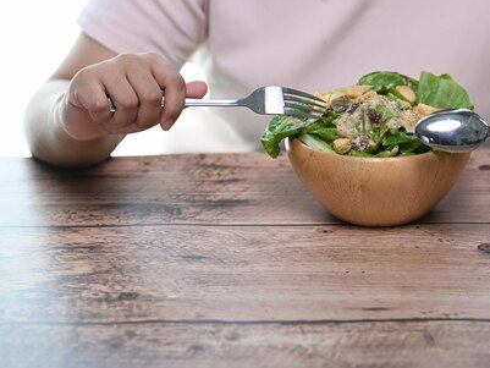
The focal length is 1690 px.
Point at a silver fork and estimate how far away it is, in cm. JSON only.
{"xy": [268, 103], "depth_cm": 151.1}
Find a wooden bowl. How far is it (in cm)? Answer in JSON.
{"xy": [376, 184], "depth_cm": 144.4}
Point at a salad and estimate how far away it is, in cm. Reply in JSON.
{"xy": [370, 115], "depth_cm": 145.2}
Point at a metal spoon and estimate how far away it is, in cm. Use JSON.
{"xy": [457, 130], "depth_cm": 144.4}
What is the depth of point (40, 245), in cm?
146.9
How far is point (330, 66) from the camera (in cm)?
185.9
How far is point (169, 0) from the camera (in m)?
1.831
